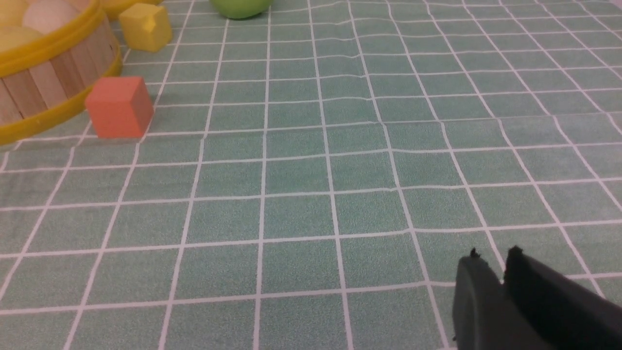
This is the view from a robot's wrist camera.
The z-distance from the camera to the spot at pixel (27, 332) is 23 cm.
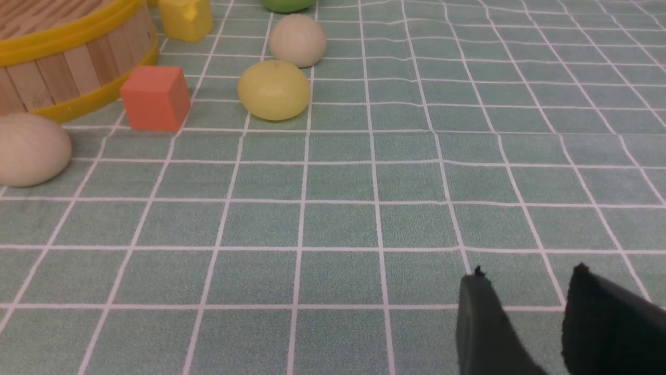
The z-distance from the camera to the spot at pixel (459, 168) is 33 cm.
